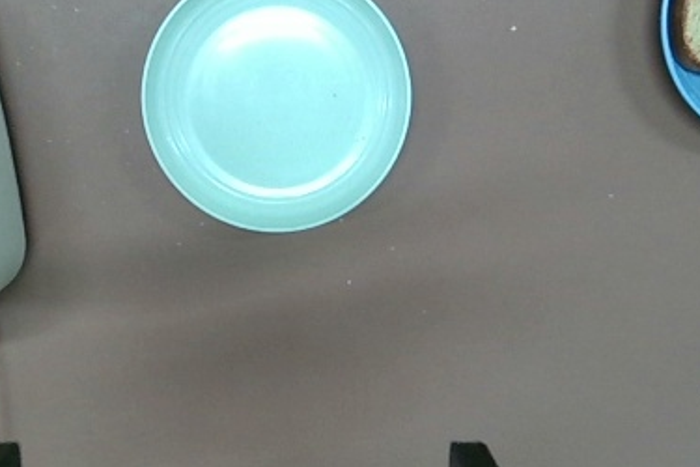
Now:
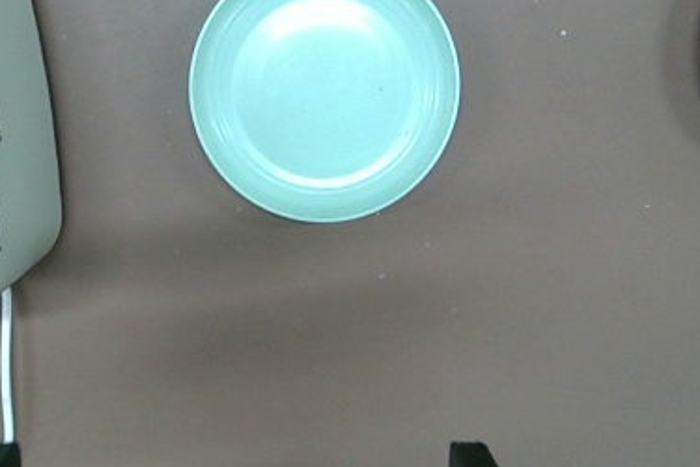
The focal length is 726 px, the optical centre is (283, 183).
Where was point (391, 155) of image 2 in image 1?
[348, 161]
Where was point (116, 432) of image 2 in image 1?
[96, 451]
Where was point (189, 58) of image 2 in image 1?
[140, 77]
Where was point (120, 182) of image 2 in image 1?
[82, 203]
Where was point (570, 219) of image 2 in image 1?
[534, 214]
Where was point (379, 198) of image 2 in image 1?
[339, 205]
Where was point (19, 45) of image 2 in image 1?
out of view
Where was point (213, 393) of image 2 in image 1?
[189, 407]
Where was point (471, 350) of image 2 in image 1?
[444, 350]
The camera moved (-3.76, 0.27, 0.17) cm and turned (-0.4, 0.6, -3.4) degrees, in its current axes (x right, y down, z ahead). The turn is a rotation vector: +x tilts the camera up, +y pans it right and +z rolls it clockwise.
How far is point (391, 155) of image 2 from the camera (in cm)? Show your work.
Match in image 1: (348, 161)
Lens distortion: small
With the camera's turn undone = (348, 161) rotated by (0.4, -0.6, 3.4) degrees = (342, 160)
Shift in x = 342 - 391 = -49 px
Pixels from centre = 342 - 283 = 59 px
Depth = (focal length · move right - pixels from centre · move ahead) / shift = (726 · (-3.76) - 59 · 0.17) / (-49) = (-2729.76 - 10.03) / (-49) = -2739.79 / (-49) = 55.9 cm
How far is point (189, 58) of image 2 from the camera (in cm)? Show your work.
Match in image 1: (140, 77)
Lens distortion: small
With the camera's turn undone = (140, 77) rotated by (0.4, -0.6, 3.4) degrees = (139, 63)
Shift in x = 139 - 189 = -50 px
Pixels from centre = 139 - 283 = -144 px
Depth = (focal length · move right - pixels from centre · move ahead) / shift = (726 · (-3.76) - (-144) · 0.17) / (-50) = (-2729.76 - (-24.48)) / (-50) = -2705.28 / (-50) = 54.1 cm
